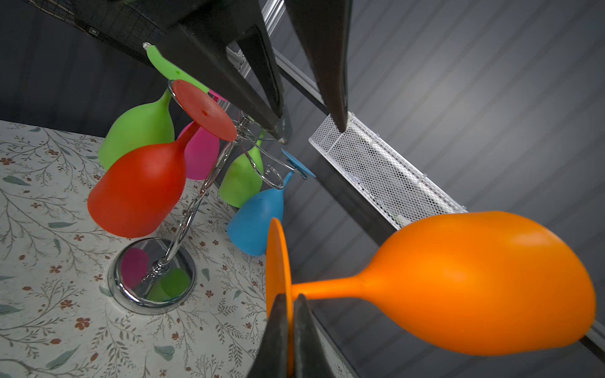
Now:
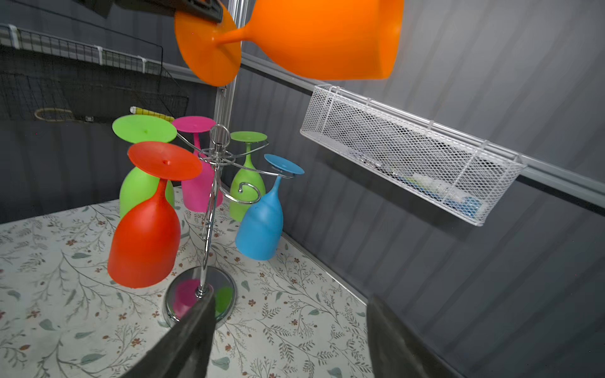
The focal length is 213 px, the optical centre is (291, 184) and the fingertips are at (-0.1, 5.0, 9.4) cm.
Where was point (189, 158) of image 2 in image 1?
[225, 119]
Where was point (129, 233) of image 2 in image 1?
[133, 172]
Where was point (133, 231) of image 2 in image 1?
[139, 171]
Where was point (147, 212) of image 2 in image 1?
[161, 157]
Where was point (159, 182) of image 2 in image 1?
[185, 131]
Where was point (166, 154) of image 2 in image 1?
[207, 105]
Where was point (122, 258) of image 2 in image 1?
[113, 196]
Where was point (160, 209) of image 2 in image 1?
[176, 159]
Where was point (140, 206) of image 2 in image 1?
[152, 147]
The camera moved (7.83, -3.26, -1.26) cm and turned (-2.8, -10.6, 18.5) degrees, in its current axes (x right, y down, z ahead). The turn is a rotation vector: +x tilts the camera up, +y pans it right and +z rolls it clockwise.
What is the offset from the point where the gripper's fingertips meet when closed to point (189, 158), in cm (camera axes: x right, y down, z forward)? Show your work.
In image 1: (225, 119)
Lens distortion: small
Without the rotation = (225, 119) rotated by (2.8, 10.6, -18.5) degrees = (247, 128)
Disparity in x = 247 - 189 = 58 px
Pixels from centre = 247 - 291 = -44 px
Depth = (focal length × move right - pixels from centre × move ahead) / disparity = (213 × 7.83 - (-44) × (-1.26)) / 58 = (1667.79 - 55.44) / 58 = 1612.35 / 58 = 27.8 cm
Right of the camera ≈ -13.3 cm
Down from the camera ≈ -3.2 cm
From the fingertips = (right, down, depth) - fingertips = (-13.3, -3.2, 27.8) - (-0.1, 5.0, 9.4) = (-13.2, -8.2, 18.4) cm
Is that point where the fingertips would close? no
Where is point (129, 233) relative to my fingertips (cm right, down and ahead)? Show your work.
In image 1: (133, 172)
Lens distortion: small
Without the rotation = (133, 172) rotated by (2.8, 10.6, -18.5) degrees = (189, 203)
Disparity in x = 189 - 129 = 60 px
Pixels from centre = 189 - 291 = -102 px
Depth = (focal length × move right - pixels from centre × move ahead) / disparity = (213 × 7.83 - (-102) × (-1.26)) / 60 = (1667.79 - 128.52) / 60 = 1539.27 / 60 = 25.7 cm
Right of the camera ≈ -19.5 cm
Down from the camera ≈ 5.6 cm
From the fingertips = (right, down, depth) - fingertips = (-19.5, 5.6, 25.7) - (-0.1, 5.0, 9.4) = (-19.4, 0.6, 16.3) cm
Is that point where the fingertips would close? no
